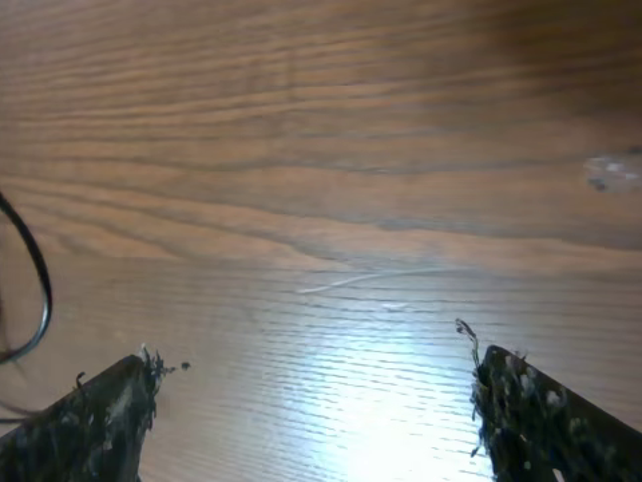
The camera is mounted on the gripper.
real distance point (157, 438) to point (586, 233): 0.27 meters
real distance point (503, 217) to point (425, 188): 0.04 meters
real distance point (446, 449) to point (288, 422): 0.08 meters
